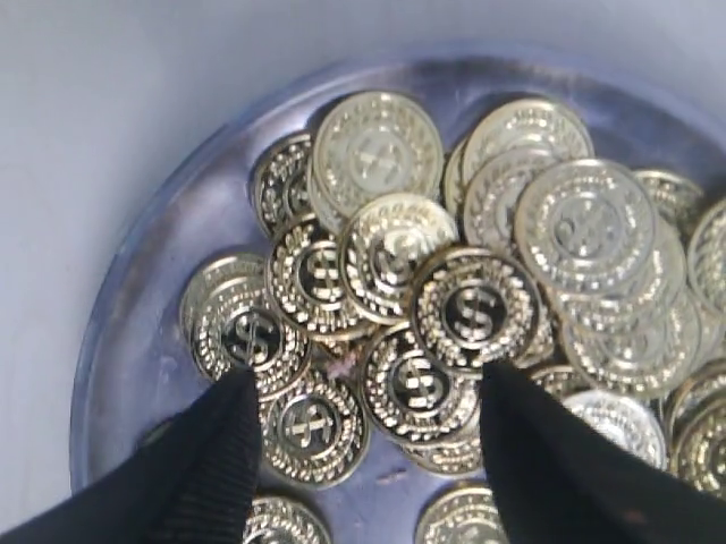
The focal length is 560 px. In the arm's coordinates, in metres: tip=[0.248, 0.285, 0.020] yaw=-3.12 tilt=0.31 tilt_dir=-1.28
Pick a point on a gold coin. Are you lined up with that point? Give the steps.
Gold coin: pixel (402, 227)
Going straight down, the gripper lands at: (375, 366)
Offset right in the picture ≈ 0.007 m
Offset up in the picture ≈ 0.039 m
Picture right, in the arm's axes = (cos(yaw), sin(yaw)) = (cos(-3.12), sin(-3.12)) = (-1.000, -0.022)
Picture up, in the arm's axes = (-sin(yaw), cos(yaw)) = (0.022, -1.000)
Move = offset right * picture right + offset up * picture up = 0.007 * (-1.000, -0.022) + 0.039 * (0.022, -1.000) = (-0.006, -0.039) m
New position = tip + move = (0.248, 0.285) + (-0.006, -0.039) = (0.242, 0.246) m
Length of the move = sqrt((-0.006)^2 + (-0.039)^2) = 0.039 m
Lined up (within 0.02 m)? 0.039 >= 0.02, so no
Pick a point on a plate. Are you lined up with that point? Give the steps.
Plate: pixel (137, 376)
Going straight down, the gripper lands at: (375, 366)
Offset right in the picture ≈ -0.066 m
Offset up in the picture ≈ -0.005 m
Picture right, in the arm's axes = (cos(yaw), sin(yaw)) = (cos(-3.12), sin(-3.12)) = (-1.000, -0.022)
Picture up, in the arm's axes = (-sin(yaw), cos(yaw)) = (0.022, -1.000)
Move = offset right * picture right + offset up * picture up = -0.066 * (-1.000, -0.022) + (-0.005) * (0.022, -1.000) = (0.066, 0.006) m
New position = tip + move = (0.248, 0.285) + (0.066, 0.006) = (0.314, 0.291) m
Length of the move = sqrt(0.066^2 + 0.006^2) = 0.066 m
Lined up (within 0.02 m)? 0.066 >= 0.02, so no
